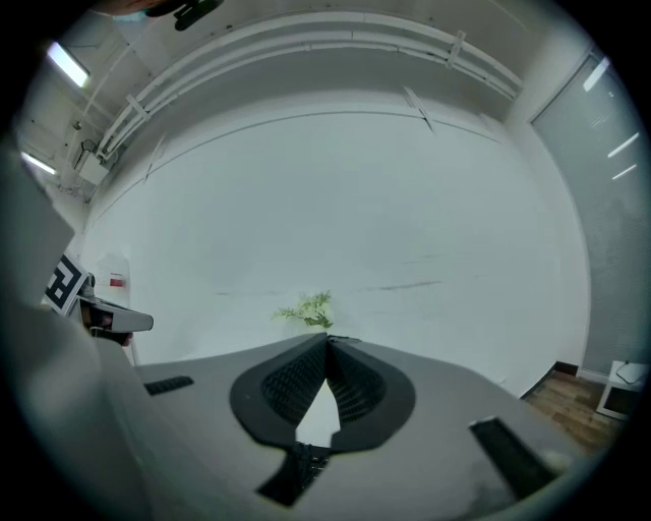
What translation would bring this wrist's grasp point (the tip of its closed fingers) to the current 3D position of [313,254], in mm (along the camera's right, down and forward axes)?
(-37, -66, 539)

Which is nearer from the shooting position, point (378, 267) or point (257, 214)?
point (378, 267)

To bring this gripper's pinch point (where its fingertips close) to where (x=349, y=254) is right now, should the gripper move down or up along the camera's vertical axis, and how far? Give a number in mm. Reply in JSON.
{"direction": "up", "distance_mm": 66}

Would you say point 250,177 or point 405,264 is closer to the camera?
point 405,264

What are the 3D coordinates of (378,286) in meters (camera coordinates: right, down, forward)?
(0.222, 0.116, 0.599)

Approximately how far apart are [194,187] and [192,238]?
39.5cm

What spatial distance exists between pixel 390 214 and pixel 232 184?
2.866 ft

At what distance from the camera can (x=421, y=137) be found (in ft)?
2.465

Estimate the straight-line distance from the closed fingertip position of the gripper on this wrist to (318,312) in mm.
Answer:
406

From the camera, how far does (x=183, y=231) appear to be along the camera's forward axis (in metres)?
0.742

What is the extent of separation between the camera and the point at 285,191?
721mm

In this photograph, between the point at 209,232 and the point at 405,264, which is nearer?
the point at 405,264

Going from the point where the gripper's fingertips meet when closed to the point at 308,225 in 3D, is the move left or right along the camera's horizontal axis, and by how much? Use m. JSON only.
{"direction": "left", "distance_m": 0.063}

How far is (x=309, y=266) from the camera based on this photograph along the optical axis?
2.090 ft

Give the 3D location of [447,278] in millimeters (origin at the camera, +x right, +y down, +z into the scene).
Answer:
(551, 92, 579)

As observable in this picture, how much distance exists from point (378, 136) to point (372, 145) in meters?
0.099

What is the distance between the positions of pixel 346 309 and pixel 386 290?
0.180 m

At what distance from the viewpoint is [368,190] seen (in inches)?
27.13

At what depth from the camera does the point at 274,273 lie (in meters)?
0.642

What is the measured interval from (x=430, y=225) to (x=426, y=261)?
178mm

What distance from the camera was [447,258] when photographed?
59.6 cm

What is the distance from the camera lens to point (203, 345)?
593 mm

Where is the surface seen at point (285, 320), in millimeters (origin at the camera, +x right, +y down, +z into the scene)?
(-161, 257, 599)

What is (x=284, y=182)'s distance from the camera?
734 millimetres

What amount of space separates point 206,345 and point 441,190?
1.453 meters
